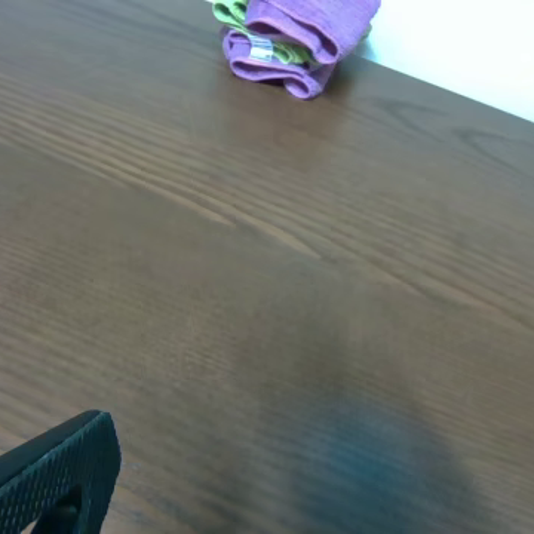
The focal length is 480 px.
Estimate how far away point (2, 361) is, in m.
0.22
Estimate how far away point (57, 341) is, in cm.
23.7
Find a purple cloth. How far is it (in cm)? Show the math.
Location: (325, 24)
Endpoints: (251, 31), (365, 31)
Apparent size = 365 - 251 = 114 px
True size ≈ 10.6 cm
Distance from the camera = focal length × true size / apparent size = 480 × 10.6 / 114 = 44.6 cm
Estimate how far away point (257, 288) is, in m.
0.29
